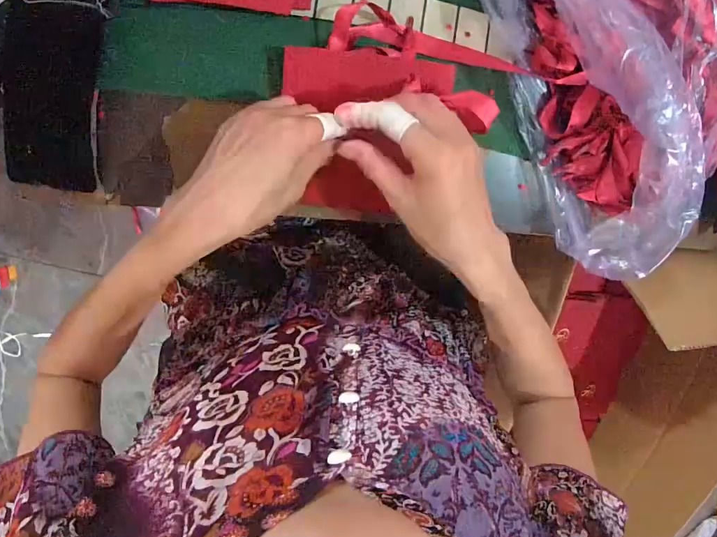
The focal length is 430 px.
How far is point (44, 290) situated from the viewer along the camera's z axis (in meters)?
0.944

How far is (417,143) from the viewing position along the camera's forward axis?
0.257 meters

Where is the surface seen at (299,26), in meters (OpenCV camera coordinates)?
(-0.046, -0.203, 0.320)

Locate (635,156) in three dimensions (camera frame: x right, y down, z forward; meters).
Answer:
(0.259, -0.096, 0.328)

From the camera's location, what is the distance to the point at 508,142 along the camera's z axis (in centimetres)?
37.7

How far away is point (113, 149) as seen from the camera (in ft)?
1.147

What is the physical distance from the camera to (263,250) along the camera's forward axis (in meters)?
0.459

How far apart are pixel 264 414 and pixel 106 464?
115 millimetres

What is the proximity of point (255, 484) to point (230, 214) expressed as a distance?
16.1cm

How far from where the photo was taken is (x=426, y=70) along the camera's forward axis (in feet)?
1.063

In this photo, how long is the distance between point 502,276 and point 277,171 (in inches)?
6.93

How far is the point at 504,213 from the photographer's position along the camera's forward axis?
1.314ft

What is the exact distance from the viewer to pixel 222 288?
0.465 meters

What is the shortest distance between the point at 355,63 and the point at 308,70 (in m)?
0.039

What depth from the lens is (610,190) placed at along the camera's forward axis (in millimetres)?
350

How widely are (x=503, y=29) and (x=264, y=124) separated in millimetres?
238

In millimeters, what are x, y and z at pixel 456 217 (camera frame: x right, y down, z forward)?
(64, -32, 274)
